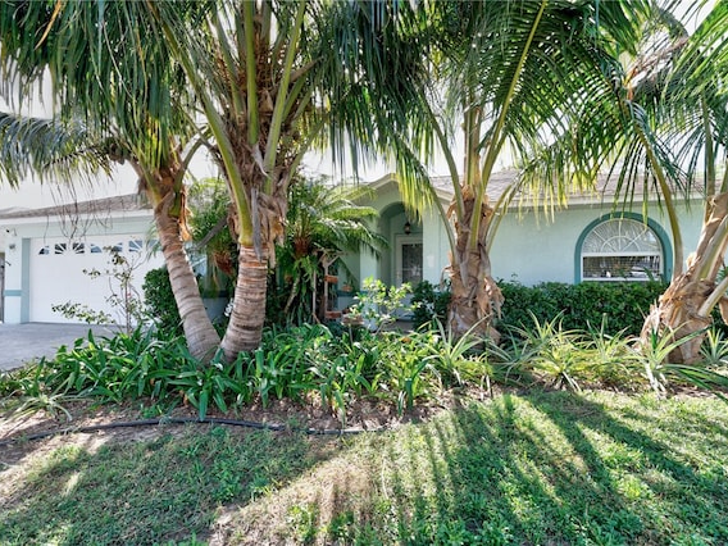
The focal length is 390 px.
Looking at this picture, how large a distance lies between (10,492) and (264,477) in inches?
75.8

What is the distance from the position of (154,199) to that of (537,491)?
5.81 m

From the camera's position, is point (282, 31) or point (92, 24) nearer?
point (92, 24)

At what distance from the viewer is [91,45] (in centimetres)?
307

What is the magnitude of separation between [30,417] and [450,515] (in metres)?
4.76

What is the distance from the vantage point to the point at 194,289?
18.9 feet

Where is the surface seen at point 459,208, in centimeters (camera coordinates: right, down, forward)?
(153, -104, 633)

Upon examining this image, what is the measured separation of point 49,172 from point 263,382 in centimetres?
492

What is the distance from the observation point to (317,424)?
163 inches

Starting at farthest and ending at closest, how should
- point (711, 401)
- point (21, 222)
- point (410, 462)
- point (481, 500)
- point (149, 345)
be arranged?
point (21, 222) > point (149, 345) > point (711, 401) > point (410, 462) > point (481, 500)

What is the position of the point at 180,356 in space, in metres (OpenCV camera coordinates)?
(-2.46, 1.12, 5.20)

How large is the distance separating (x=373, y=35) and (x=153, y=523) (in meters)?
4.93

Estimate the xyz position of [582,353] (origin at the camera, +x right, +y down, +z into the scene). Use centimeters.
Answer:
(316, 116, 573)

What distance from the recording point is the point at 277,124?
4776 millimetres

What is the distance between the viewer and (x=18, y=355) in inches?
303

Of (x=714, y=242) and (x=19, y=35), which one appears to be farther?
(x=714, y=242)

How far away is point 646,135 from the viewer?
5.07 meters

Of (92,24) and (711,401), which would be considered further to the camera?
(711,401)

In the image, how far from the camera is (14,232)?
42.0 ft

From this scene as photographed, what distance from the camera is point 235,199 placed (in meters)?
4.84

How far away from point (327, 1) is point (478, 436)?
16.7 ft

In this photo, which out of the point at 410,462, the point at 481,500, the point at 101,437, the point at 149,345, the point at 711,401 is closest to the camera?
the point at 481,500

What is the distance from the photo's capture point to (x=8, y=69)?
394 centimetres
